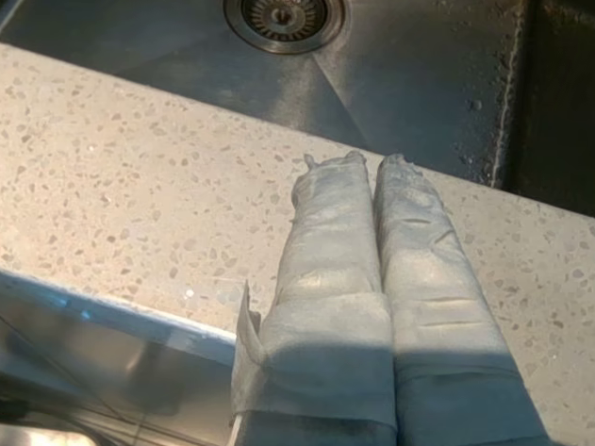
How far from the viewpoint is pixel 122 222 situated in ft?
0.814

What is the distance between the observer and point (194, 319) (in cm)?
23.4

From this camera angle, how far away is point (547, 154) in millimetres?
452

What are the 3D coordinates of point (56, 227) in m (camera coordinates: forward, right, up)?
(0.244, -0.097, -0.002)

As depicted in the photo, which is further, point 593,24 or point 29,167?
point 593,24

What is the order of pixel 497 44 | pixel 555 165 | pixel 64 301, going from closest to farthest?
1. pixel 64 301
2. pixel 555 165
3. pixel 497 44

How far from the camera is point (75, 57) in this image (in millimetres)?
551

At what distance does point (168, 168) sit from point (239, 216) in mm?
38

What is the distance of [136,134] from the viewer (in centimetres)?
26.5

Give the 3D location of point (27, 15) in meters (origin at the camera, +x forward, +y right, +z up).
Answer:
(0.567, -0.253, 0.195)

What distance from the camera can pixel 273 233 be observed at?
25.2 centimetres

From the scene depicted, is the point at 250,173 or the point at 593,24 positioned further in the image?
the point at 593,24

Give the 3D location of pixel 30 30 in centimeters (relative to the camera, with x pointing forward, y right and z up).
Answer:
(55.9, -24.7, 17.8)

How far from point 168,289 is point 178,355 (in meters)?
0.045

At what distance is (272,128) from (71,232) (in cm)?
9.6

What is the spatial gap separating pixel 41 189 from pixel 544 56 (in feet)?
1.492

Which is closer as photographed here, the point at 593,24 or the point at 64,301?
the point at 64,301

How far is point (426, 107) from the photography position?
1.822ft

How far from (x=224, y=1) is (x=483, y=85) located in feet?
0.865

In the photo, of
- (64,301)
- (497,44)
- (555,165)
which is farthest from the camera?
(497,44)

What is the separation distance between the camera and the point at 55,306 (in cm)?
25.6

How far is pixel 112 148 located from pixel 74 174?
2.0cm

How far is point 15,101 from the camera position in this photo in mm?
265
